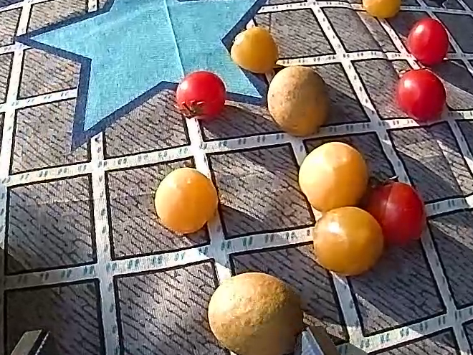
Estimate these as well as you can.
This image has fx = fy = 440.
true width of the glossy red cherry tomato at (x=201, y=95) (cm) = 1.9
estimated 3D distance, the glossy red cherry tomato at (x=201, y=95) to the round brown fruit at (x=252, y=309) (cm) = 8.7
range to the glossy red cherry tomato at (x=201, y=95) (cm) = 16.5
